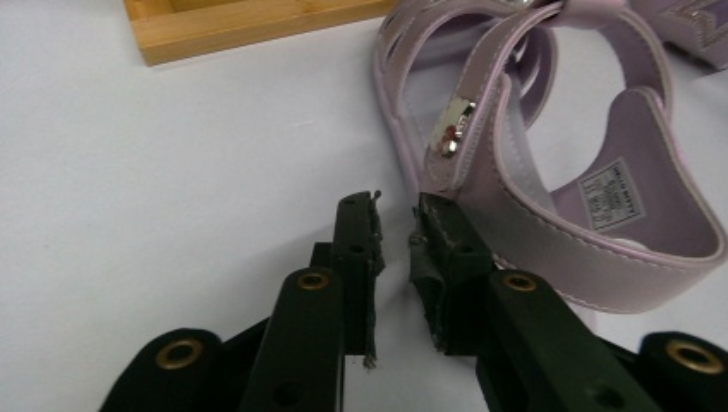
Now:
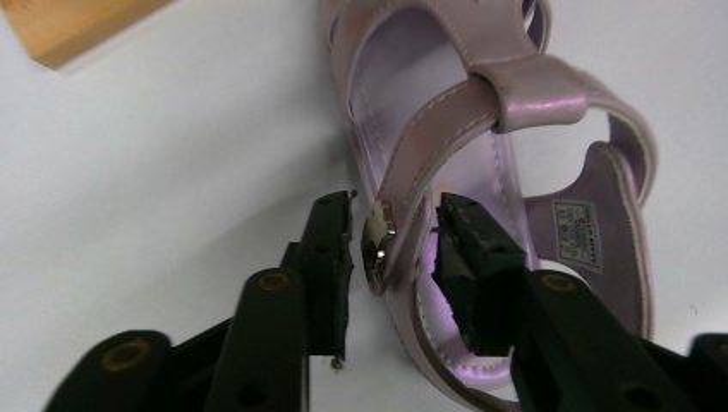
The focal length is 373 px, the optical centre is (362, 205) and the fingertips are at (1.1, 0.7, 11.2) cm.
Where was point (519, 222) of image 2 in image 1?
[550, 210]
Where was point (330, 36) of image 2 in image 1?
[386, 58]
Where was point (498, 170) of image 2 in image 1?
[522, 166]
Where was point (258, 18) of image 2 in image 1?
[322, 59]
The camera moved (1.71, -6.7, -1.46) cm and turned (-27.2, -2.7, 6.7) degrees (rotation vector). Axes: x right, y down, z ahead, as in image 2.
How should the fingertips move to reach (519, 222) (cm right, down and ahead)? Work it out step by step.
Match in image 1: (550, 210)
Lens distortion: small
With the camera's turn undone = (550, 210) rotated by (27.2, 2.7, -6.7) degrees = (588, -11)
Shift in y = -11 - 222 = -233 px
Pixels from centre = -11 - 205 = -216 px
Depth = (focal length * move down - pixels from centre * move ahead) / shift = (373 * (-6.7) - (-216) * (-1.46)) / (-233) = (-2499.1 - 315.36) / (-233) = -2814.46 / (-233) = 12.1 cm
Right of the camera = (x - centre x) * depth / focal length = (519 - 362) * 12.1 / 373 = 5.1 cm
Down from the camera = (y - centre y) * depth / focal length = (222 - 205) * 12.1 / 373 = 0.6 cm
From the fingertips = (right, down, depth) - fingertips = (5.1, 0.6, 12.1) - (1.1, 0.7, 11.2) = (4.0, -0.1, 0.9) cm
Is that point where the fingertips would close? maybe
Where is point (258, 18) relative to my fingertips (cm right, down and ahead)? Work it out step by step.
Match in image 1: (322, 59)
Lens distortion: small
With the camera's turn undone = (322, 59) rotated by (27.2, 2.7, -6.7) degrees = (291, -207)
Shift in y = -207 - 18 = -225 px
Pixels from centre = -207 - 205 = -412 px
Depth = (focal length * move down - pixels from centre * move ahead) / shift = (373 * (-6.7) - (-412) * (-1.46)) / (-225) = (-2499.1 - 601.52) / (-225) = -3100.62 / (-225) = 13.8 cm
Right of the camera = (x - centre x) * depth / focal length = (258 - 362) * 13.8 / 373 = -3.8 cm
Down from the camera = (y - centre y) * depth / focal length = (18 - 205) * 13.8 / 373 = -6.9 cm
From the fingertips = (right, down, depth) - fingertips = (-3.8, -6.9, 13.8) - (1.1, 0.7, 11.2) = (-4.9, -7.6, 2.6) cm
Is that point where the fingertips would close? no
